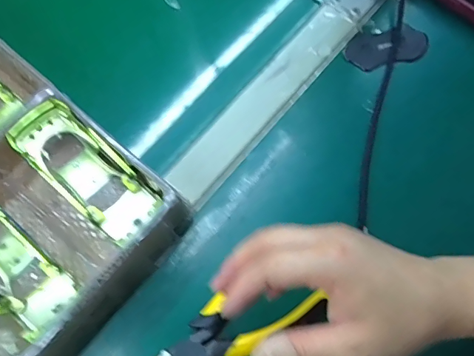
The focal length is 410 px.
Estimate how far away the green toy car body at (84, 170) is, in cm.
34.7
